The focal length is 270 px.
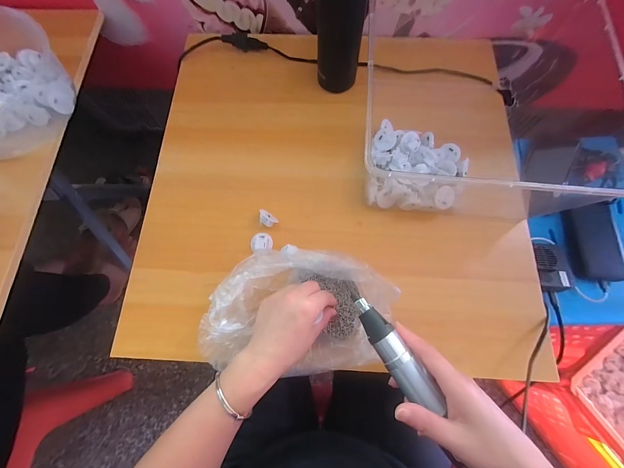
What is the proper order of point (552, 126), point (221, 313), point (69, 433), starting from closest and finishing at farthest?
point (221, 313) < point (69, 433) < point (552, 126)

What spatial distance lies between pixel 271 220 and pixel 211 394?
8.92 inches

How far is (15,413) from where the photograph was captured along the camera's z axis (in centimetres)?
48.5

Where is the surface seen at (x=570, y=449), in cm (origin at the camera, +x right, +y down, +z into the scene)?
(69.2, 57.6, 71.6)

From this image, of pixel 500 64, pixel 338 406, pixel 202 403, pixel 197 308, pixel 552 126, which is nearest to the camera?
pixel 202 403

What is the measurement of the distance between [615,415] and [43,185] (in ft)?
5.006

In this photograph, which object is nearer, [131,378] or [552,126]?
[131,378]

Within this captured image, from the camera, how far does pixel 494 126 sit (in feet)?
1.620

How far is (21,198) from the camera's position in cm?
39.6

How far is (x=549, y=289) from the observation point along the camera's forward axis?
462 millimetres

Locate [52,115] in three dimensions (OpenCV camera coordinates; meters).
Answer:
(-0.428, -0.196, 0.441)

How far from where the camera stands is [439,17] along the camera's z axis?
54.2cm

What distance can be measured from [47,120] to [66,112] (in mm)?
37

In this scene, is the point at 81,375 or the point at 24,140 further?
the point at 81,375

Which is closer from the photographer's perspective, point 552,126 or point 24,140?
point 24,140

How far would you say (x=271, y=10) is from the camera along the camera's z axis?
54.0 centimetres

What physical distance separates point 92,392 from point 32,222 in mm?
609

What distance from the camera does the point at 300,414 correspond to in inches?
16.83

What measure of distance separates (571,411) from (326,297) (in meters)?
0.706

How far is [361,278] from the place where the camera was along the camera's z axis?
13.73 inches

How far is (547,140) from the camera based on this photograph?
3.127 feet

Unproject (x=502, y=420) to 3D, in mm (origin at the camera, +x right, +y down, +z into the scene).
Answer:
(160, 157, 225)

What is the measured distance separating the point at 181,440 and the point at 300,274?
21.5 cm
